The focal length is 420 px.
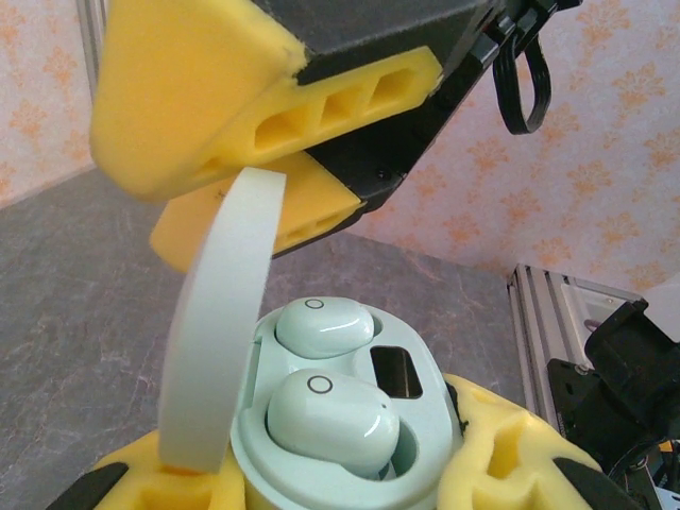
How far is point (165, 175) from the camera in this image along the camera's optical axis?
68mm

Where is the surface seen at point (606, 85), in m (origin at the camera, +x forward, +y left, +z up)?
(0.521, -0.342, 0.215)

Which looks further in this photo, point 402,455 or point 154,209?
point 154,209

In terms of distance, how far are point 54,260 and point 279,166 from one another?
0.488 metres

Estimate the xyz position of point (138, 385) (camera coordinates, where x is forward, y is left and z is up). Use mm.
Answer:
(378, 178, -117)

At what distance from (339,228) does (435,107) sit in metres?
0.053

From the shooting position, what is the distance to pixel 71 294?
0.456 meters

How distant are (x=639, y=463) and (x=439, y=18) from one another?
0.453 meters

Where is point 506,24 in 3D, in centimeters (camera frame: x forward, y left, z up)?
(10.6, -4.4, 5.9)

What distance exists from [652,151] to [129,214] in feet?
2.381

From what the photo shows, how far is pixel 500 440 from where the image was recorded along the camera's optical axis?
0.068 metres

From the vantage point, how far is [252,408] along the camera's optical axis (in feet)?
0.222

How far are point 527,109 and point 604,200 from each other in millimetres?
173

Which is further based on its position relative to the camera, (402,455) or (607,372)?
(607,372)

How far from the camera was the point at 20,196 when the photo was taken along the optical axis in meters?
0.602

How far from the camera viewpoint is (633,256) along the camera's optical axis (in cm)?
61.6

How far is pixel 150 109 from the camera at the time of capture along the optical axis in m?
0.065

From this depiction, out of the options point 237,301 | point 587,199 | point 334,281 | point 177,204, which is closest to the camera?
point 237,301

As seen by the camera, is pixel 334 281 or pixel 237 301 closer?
pixel 237 301

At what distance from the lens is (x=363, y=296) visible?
53.6 cm

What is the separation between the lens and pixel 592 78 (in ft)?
1.710

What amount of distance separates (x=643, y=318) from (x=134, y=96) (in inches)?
15.59

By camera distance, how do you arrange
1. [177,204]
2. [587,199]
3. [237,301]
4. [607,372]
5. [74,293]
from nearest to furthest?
[237,301] < [177,204] < [607,372] < [74,293] < [587,199]
